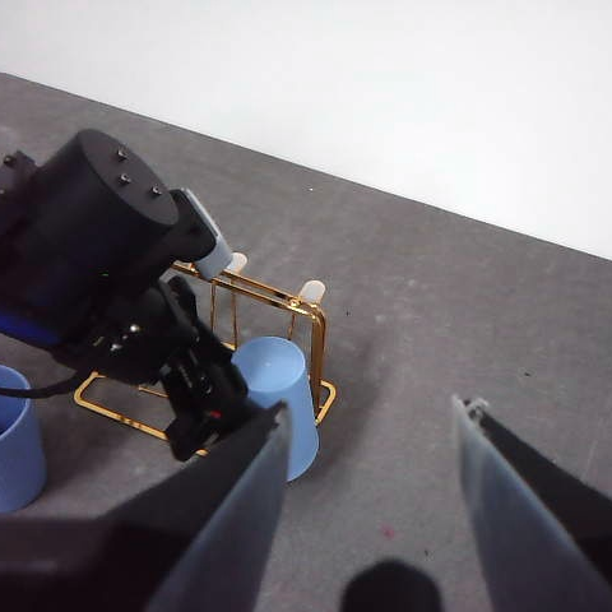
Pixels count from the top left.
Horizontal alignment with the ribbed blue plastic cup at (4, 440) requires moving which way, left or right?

left

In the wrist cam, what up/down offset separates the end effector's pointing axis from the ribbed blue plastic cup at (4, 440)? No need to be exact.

164 mm down

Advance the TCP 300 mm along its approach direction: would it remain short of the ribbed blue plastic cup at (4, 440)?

nope

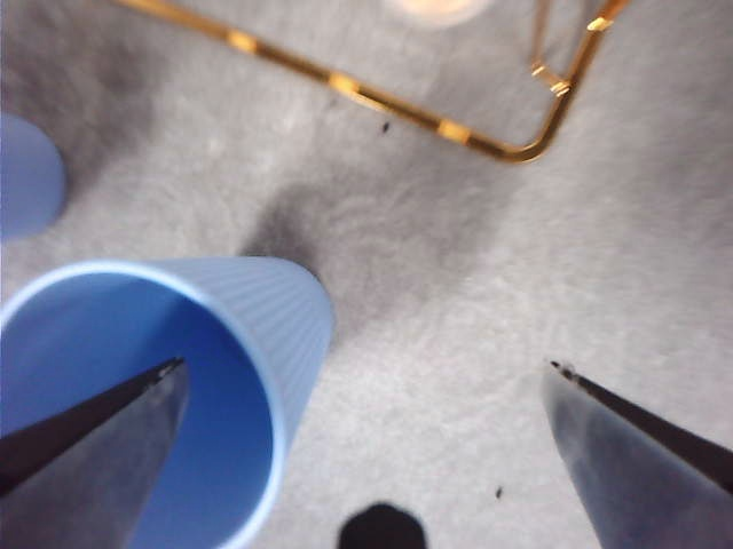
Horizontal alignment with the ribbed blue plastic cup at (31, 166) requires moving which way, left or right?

left

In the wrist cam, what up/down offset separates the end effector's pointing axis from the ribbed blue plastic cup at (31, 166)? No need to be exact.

37 mm up

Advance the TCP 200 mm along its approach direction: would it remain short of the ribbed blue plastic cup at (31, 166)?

nope

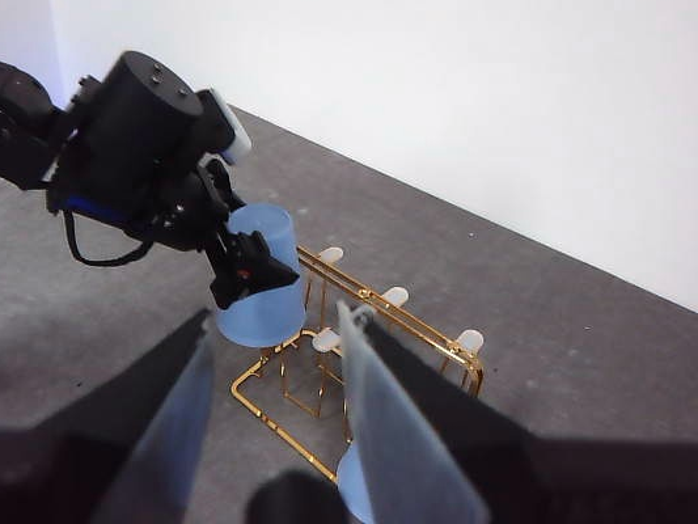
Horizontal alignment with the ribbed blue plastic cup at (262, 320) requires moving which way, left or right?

left

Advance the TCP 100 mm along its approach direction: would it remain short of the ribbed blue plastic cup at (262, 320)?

yep

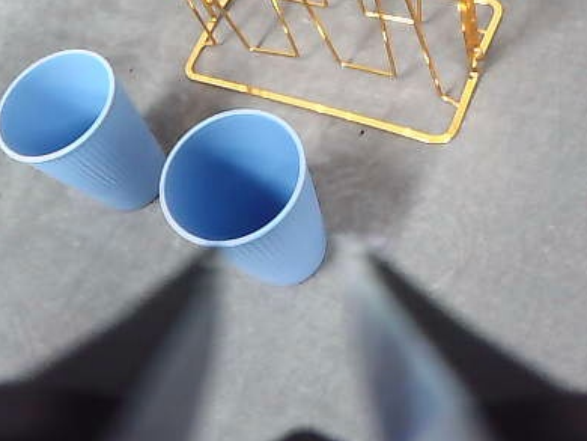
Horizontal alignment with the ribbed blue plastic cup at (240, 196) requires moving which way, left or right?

left

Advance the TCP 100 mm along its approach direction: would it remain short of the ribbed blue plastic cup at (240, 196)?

yep

